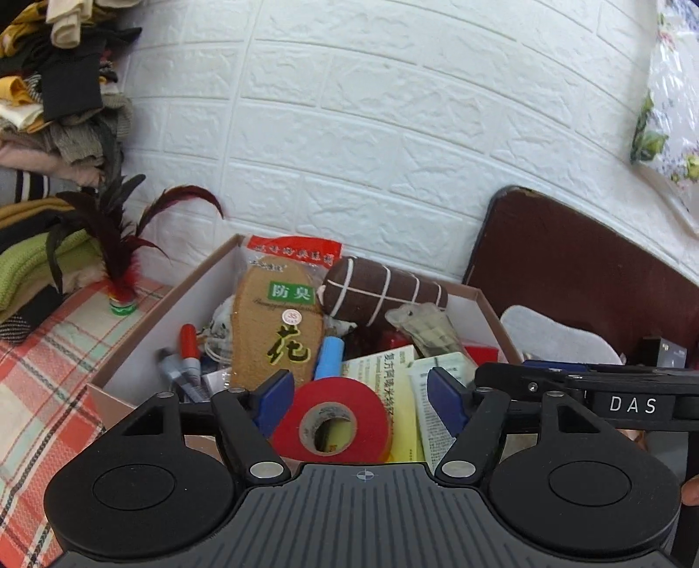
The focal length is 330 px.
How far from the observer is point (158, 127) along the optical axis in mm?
326

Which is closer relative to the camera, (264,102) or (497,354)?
(497,354)

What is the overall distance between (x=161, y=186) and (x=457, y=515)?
470 millimetres

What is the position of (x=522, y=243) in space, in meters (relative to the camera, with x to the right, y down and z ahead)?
(0.189, -0.063, 0.350)

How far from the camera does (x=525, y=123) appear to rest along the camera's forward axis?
299mm

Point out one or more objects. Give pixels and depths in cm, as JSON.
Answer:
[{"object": "white wall", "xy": [371, 109], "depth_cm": 31.3}, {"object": "red tape roll", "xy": [332, 421], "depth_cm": 19.8}, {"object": "cardboard box", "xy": [131, 349], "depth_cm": 17.3}]

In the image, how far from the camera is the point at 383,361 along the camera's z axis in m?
0.235

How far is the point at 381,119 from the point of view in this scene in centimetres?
31.7

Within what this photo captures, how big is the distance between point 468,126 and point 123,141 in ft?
1.500

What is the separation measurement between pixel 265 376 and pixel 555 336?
1.181ft

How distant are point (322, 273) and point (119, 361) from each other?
198 millimetres

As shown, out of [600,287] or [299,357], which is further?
[600,287]

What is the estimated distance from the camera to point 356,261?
289 mm

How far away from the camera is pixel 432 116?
1.016 ft

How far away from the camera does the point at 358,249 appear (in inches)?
15.34

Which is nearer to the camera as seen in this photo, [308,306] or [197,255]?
[308,306]

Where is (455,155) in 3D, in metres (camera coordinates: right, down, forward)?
(0.103, -0.156, 0.328)

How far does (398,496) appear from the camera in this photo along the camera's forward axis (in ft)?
0.175
